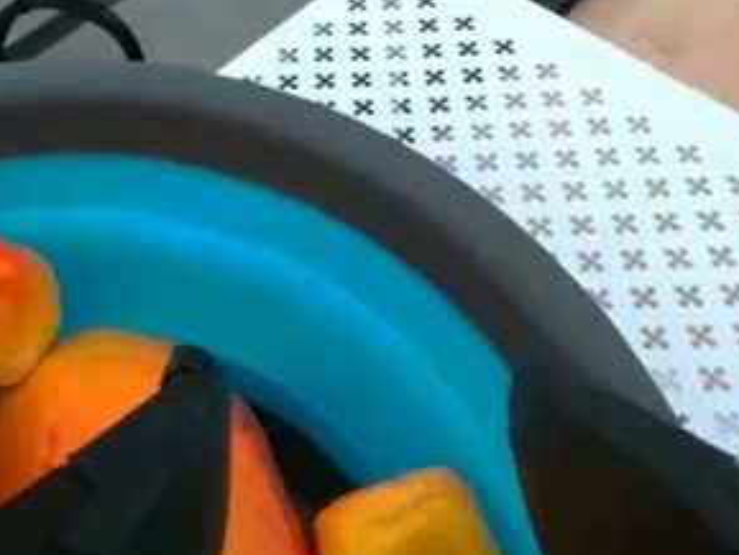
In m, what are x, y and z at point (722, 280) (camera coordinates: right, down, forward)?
(0.089, 0.000, 0.220)

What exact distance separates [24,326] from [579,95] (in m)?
0.175

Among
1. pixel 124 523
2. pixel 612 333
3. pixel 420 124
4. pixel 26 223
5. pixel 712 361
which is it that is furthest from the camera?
pixel 420 124

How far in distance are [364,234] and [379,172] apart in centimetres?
1.3

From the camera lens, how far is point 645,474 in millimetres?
76

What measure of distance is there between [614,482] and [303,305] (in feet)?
0.273

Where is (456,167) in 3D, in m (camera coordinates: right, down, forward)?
(0.024, -0.031, 0.238)

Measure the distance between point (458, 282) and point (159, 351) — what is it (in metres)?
0.060

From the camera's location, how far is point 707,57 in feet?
1.479

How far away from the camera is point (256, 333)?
0.529ft

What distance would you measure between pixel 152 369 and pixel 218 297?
0.065 feet

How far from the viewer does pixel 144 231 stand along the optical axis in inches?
6.24

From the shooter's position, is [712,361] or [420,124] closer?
[712,361]

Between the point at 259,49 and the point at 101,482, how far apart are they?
0.210m

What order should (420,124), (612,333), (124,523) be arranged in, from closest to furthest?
(124,523) → (612,333) → (420,124)

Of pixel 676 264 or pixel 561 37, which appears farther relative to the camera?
pixel 561 37

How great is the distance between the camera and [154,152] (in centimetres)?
15.2

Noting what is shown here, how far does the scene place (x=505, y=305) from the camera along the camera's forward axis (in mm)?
128

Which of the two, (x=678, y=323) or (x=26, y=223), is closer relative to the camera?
(x=26, y=223)

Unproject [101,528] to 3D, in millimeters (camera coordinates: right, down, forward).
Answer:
(-21, 19, 63)

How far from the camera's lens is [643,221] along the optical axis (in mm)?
229

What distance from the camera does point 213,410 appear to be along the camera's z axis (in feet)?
0.296

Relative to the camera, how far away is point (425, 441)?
14.5cm
